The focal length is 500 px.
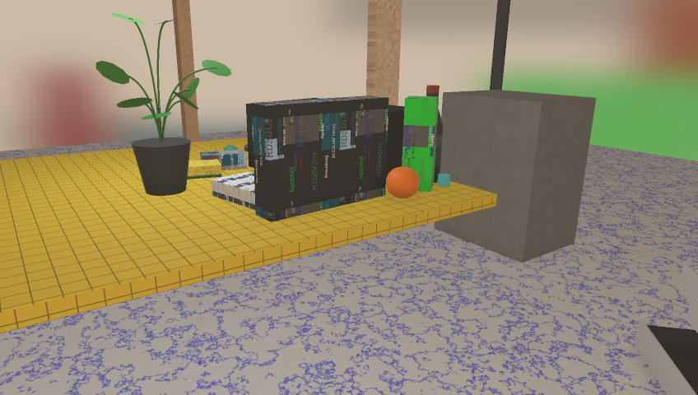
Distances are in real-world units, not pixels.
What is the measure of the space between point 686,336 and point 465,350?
70.8 cm

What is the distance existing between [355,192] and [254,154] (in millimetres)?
235

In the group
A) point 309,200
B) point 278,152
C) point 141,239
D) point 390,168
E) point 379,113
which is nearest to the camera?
point 141,239

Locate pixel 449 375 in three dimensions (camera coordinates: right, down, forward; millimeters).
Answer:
(302, 534, 1492)

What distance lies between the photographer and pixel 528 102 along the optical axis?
2.144m

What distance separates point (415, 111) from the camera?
109.9 centimetres

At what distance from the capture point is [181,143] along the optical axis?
1077 millimetres

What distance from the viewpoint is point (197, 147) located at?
1.615 meters

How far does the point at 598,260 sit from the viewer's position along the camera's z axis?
234.1cm

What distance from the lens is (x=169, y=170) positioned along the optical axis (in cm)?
106.5

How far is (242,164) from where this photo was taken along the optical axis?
1.334m

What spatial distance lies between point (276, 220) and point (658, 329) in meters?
1.378

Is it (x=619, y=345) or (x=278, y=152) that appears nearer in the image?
(x=278, y=152)

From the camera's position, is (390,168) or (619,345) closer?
(390,168)

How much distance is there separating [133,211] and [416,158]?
0.604 m

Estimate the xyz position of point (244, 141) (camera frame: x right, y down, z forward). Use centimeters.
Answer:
(-36.7, -19.7, 174.2)

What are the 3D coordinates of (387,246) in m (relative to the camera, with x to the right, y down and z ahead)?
(0.190, 0.243, 2.475)

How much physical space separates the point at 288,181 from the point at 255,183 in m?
0.066

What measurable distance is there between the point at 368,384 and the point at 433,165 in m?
0.696

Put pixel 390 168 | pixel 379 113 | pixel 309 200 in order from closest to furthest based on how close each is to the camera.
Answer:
pixel 309 200 → pixel 379 113 → pixel 390 168

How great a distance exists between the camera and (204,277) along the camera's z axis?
75.1 cm

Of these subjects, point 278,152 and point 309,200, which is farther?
point 309,200

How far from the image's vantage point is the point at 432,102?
108.5 centimetres
